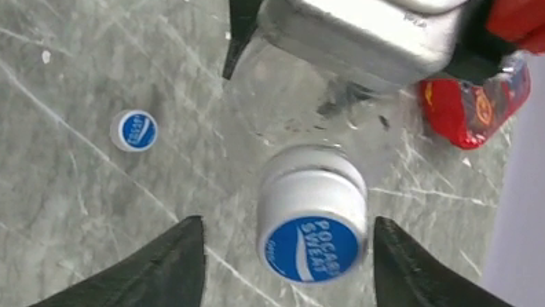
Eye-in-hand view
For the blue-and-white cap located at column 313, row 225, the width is 2.9cm.
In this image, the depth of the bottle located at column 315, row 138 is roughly 15.7cm.
